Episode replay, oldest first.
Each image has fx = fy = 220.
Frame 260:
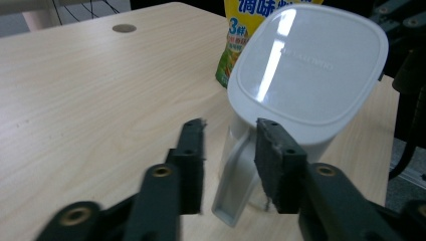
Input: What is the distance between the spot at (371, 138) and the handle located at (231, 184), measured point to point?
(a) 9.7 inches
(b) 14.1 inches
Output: a
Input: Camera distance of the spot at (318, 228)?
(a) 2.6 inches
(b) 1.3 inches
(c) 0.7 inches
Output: a
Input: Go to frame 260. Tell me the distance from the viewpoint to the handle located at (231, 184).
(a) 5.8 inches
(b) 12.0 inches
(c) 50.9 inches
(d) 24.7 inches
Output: a
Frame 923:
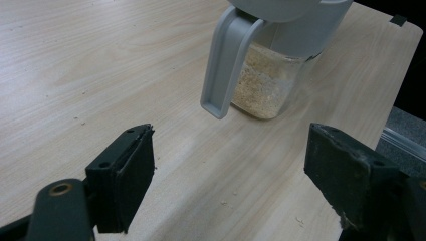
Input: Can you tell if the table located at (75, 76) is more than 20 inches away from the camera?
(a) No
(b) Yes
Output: a
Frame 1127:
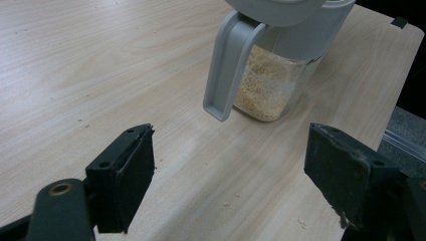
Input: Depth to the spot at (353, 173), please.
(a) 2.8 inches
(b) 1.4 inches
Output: a
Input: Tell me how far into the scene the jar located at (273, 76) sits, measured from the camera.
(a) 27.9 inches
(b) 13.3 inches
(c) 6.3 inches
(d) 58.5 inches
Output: c
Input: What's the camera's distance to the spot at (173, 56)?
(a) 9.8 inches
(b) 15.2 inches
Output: a
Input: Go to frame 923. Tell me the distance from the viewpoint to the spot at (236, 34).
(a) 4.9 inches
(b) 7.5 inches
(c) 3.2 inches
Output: a
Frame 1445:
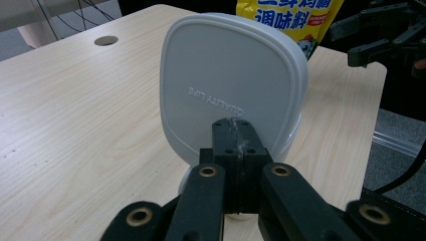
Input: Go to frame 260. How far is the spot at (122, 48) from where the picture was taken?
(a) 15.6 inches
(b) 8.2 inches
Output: a
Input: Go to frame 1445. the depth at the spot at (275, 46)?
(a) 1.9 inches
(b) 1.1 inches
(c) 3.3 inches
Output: c
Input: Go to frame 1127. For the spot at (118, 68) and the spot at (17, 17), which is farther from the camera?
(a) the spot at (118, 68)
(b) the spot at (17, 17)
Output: b
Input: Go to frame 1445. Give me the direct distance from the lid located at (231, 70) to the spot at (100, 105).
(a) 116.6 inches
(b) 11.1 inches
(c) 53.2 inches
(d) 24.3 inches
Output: b
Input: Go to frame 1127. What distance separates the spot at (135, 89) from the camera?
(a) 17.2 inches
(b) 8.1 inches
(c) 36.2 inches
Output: b
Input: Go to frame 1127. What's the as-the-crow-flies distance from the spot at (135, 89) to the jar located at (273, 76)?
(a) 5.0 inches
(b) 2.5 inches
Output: a
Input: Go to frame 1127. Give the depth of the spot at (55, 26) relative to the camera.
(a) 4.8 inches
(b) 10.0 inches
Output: b
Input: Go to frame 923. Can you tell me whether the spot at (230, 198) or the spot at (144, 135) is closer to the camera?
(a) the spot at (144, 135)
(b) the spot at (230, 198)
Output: a
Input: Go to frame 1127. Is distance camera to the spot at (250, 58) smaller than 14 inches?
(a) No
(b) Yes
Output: b
